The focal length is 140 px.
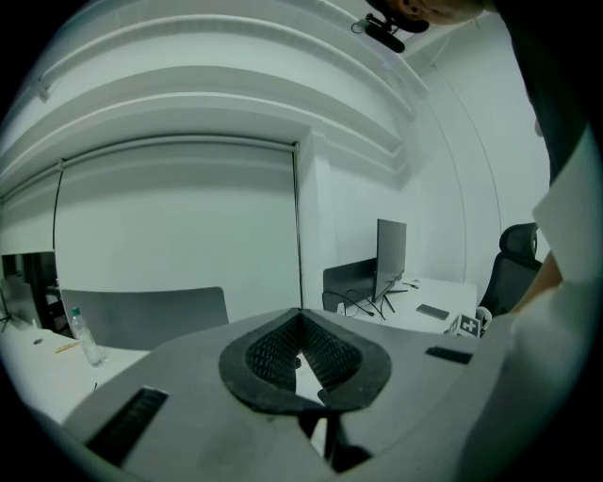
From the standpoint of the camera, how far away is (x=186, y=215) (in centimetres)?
59.8

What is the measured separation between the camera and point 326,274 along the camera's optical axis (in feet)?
2.083

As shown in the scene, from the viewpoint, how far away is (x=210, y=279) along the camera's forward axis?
64.9cm

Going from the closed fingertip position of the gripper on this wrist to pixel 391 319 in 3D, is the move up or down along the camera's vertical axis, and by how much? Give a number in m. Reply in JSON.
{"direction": "down", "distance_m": 0.323}

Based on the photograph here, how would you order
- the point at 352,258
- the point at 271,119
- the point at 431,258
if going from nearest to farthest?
the point at 271,119 < the point at 352,258 < the point at 431,258

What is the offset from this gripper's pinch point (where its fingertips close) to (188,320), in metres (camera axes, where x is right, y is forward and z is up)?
(-0.391, 0.264, -0.228)

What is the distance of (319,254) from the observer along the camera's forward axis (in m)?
0.725

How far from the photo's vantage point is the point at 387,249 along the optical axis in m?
0.615

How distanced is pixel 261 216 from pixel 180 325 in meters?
0.634

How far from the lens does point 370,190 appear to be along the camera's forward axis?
966 millimetres

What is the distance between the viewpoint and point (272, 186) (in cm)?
81.2

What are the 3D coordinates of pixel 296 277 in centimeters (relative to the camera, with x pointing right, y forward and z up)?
(-2.5, 87.9, -24.3)

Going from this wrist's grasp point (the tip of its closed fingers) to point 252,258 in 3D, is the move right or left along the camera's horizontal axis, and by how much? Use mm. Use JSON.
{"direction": "left", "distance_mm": 268}

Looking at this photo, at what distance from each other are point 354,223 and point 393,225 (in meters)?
0.251

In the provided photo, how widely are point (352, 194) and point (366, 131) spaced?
64.8 cm

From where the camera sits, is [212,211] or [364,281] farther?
[364,281]

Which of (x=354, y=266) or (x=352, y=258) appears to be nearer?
(x=354, y=266)

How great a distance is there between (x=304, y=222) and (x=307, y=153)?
41.6 cm

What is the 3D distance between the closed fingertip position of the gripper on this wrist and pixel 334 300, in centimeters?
63.1

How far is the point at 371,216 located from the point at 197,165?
45.29 inches

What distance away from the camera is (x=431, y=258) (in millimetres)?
1004

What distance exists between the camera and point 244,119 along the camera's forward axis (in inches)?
22.93

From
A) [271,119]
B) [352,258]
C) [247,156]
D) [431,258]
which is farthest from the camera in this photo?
[431,258]

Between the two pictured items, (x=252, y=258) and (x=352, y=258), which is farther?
(x=352, y=258)

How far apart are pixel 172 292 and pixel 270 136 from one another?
935mm

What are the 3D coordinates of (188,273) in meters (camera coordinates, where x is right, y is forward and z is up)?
(-0.561, 0.599, -0.174)

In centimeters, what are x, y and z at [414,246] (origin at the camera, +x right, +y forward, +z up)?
(107.9, 113.4, -6.8)
